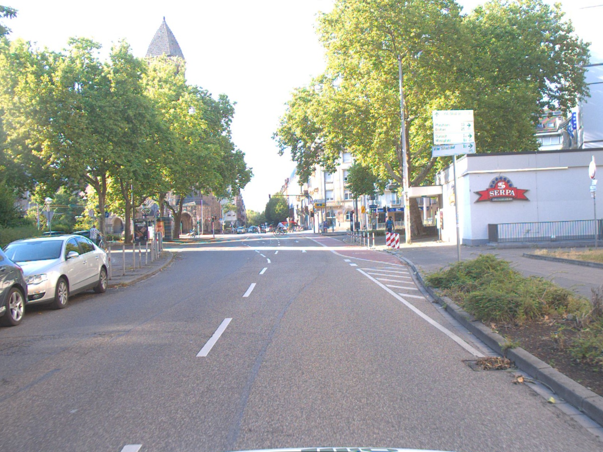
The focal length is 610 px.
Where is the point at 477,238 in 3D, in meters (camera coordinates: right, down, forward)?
(8.89, 0.62, 30.48)

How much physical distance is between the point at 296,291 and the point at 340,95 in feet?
97.8

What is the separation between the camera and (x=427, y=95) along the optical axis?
38619 mm

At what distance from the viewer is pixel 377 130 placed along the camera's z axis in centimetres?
3648

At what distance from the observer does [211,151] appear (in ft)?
209

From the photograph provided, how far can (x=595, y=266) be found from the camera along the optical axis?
659 inches

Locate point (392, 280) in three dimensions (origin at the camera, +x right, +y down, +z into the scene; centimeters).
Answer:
(255, 143, 1690)

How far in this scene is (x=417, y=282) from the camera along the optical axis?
16257mm

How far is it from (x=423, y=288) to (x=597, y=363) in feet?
28.1

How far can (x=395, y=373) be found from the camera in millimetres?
6326

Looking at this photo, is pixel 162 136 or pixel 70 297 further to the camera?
pixel 162 136

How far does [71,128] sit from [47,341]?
41137 millimetres

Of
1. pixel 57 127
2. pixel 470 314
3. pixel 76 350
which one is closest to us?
pixel 76 350

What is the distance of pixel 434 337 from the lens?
827cm

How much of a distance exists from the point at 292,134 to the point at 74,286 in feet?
116

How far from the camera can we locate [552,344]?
7046 millimetres

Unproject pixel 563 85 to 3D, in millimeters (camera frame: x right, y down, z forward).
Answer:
(18402, -9395, 42205)

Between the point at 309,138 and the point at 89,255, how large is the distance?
101 feet

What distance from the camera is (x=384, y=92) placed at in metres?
36.6

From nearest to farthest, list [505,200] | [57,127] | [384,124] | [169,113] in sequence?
[505,200] → [384,124] → [57,127] → [169,113]

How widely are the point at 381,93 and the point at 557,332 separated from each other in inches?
1173

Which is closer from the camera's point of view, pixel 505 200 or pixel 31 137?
pixel 505 200

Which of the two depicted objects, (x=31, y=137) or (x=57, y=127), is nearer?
(x=57, y=127)
